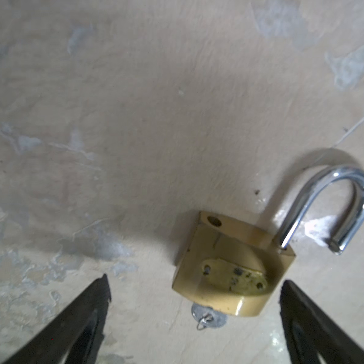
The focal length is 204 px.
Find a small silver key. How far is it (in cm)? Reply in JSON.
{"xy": [209, 316], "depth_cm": 12.4}
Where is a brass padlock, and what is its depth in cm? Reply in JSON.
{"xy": [232, 267], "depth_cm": 8.8}
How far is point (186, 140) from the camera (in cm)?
8.9
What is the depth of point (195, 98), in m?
0.083
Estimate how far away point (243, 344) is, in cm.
13.3
